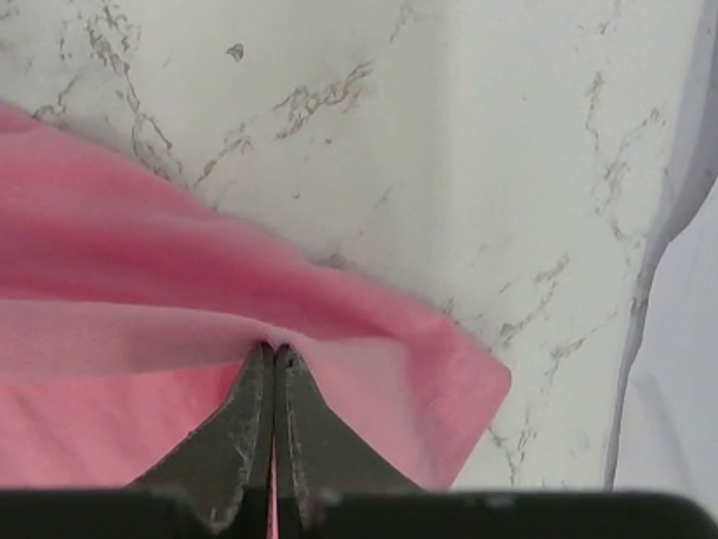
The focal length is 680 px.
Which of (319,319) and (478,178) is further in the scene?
(478,178)

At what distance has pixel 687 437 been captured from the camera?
31.9cm

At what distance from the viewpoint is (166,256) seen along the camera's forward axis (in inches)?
7.87

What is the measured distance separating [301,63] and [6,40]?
8.9 centimetres

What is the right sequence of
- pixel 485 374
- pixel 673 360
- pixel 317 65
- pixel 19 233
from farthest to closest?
1. pixel 673 360
2. pixel 485 374
3. pixel 317 65
4. pixel 19 233

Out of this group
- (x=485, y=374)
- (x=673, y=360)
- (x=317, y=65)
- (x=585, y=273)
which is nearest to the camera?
(x=317, y=65)

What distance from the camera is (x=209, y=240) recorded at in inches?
8.00

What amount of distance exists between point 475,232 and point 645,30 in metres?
0.105

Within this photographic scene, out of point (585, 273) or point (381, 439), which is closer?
point (381, 439)

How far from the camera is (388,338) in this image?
23.3cm

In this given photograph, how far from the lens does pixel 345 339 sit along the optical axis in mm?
224

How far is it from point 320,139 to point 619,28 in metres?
0.129

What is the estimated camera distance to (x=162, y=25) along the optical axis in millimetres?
200

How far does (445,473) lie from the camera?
0.836 feet

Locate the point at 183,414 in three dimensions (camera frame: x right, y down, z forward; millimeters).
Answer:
(-55, 46, 209)

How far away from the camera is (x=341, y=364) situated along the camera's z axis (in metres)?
0.217

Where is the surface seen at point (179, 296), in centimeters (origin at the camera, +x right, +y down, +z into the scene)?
(-5.5, 0.8, 20.6)

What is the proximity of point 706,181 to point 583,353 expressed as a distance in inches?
3.54

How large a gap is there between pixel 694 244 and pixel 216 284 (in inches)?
7.91

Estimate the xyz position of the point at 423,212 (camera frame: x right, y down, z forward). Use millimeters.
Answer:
(22, -20, 246)

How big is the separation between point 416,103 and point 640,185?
10.6 centimetres

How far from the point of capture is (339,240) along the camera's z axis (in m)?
0.235

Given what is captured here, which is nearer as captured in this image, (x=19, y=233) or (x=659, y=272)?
(x=19, y=233)
